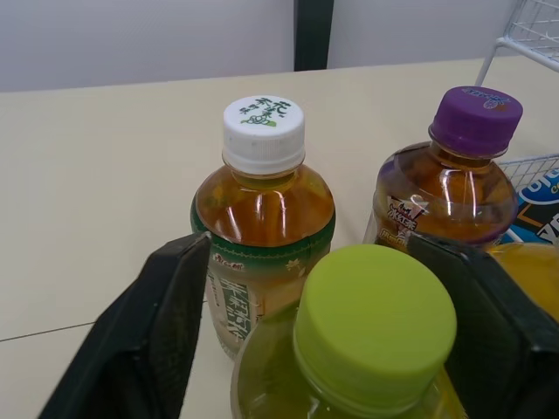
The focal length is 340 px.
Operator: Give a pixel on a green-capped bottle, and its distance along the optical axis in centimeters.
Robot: (375, 322), 6.2 centimeters
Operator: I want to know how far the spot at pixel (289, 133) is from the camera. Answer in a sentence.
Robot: Looking through the camera, the spot at pixel (289, 133) is about 11.6 centimeters away.
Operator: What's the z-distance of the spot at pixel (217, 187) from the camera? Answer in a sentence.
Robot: The camera sees the spot at pixel (217, 187) at a depth of 14.0 centimeters.
